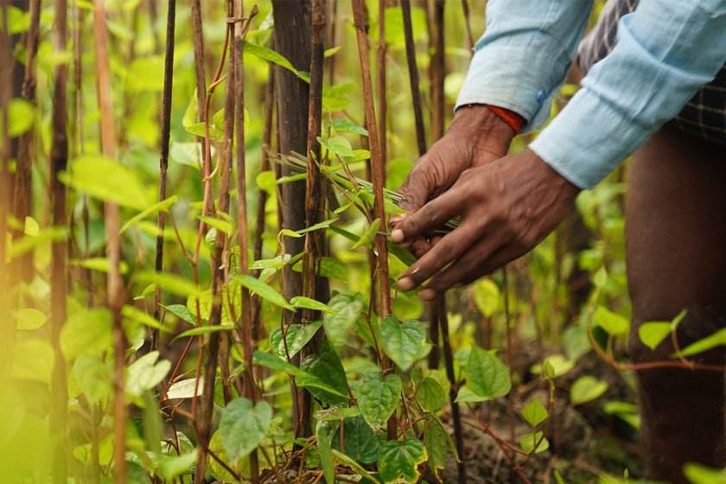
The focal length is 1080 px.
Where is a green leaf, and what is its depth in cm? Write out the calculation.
Pixel: (294, 372)
Endpoints: (252, 354), (347, 397)
Size in the image = √((347 − 252)² + (397 − 354)²) = 104 px
True size ≈ 12.0 cm
Distance = focal length × true size ÷ size in the image = 1080 × 12.0 ÷ 104 = 124.6 cm
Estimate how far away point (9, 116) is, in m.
1.133
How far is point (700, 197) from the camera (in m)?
1.781
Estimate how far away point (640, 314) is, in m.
1.813
